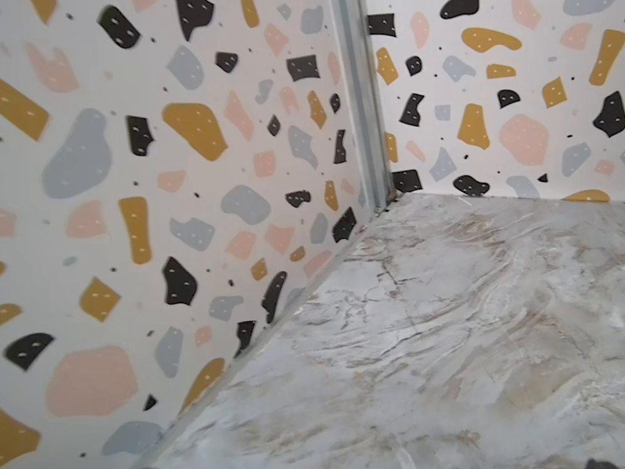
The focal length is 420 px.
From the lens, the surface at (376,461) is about 23.9 cm away.
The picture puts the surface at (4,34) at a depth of 28.9 cm.
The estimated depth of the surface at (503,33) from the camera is 43.8 cm.
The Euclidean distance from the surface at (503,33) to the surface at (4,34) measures 42.8 cm.
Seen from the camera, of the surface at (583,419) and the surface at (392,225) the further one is the surface at (392,225).
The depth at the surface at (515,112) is 46.2 cm.
